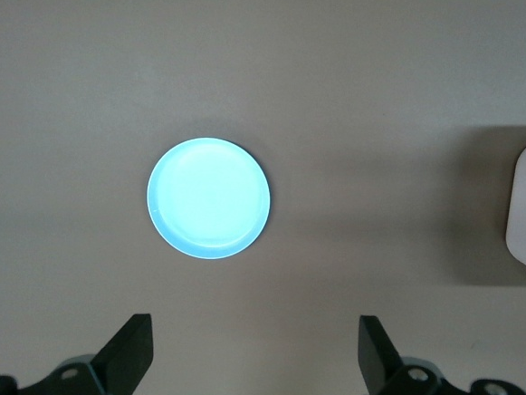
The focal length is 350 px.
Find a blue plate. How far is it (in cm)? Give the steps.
Pixel: (208, 197)
Opposite edges: (147, 198), (270, 198)
Size in pixels = 270 - 147 = 123 px
Physical size ~ 18.7 cm
Distance from the camera = focal length * physical size / size in pixels = 350 * 18.7 / 123 = 53.2 cm
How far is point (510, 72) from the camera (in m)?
0.51
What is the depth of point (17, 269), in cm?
57.4
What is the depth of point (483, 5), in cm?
49.2
